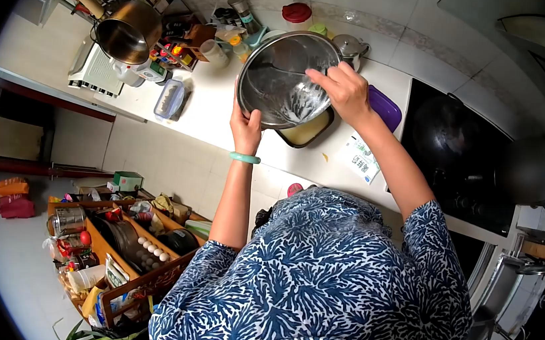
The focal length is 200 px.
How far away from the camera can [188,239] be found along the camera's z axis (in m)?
1.113

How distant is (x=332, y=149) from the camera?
66.0 centimetres

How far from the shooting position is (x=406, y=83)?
2.004 ft

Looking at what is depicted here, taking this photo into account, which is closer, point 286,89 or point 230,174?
point 230,174

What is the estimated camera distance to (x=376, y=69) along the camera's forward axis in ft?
2.097

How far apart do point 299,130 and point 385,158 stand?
31.1cm

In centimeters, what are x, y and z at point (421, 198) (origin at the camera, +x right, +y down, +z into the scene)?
(27.0, 5.5, 29.6)

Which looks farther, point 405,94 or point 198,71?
point 198,71

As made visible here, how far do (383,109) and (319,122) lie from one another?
26.3 centimetres

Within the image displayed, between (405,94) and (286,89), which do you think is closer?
(286,89)

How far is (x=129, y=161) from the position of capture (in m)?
1.928

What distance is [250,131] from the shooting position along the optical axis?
0.391 metres

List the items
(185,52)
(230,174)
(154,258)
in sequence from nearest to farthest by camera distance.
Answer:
(230,174) → (185,52) → (154,258)

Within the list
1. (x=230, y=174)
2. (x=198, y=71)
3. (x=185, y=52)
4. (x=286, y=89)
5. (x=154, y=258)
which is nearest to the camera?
(x=230, y=174)

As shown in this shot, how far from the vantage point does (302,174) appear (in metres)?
0.707

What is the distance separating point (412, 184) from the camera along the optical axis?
30.7 cm

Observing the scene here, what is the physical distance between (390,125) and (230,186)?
583 millimetres

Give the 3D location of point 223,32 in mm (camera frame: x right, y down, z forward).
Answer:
(-205, -549, 665)

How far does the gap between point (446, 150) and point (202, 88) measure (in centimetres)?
95.0

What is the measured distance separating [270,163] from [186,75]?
57.3 cm

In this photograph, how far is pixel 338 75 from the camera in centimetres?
30.1

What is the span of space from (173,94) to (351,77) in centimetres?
71.7

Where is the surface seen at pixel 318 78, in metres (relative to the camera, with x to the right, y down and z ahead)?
(0.075, -0.154, 0.311)
